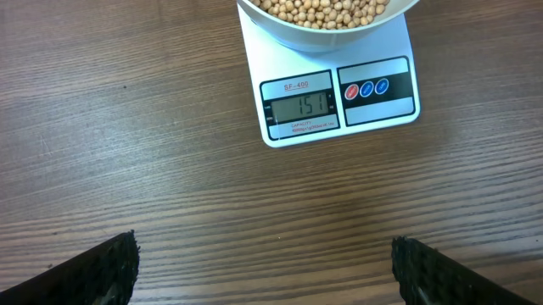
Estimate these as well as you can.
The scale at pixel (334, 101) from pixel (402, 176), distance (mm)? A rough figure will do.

102

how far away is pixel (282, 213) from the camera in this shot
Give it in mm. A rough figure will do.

272

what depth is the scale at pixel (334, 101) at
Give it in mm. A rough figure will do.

257

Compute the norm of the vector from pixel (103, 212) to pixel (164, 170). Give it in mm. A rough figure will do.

74

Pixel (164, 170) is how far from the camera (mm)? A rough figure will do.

275

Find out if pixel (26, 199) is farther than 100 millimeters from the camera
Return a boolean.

True

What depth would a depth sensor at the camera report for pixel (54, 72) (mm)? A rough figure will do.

280

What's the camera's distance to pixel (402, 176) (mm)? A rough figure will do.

272

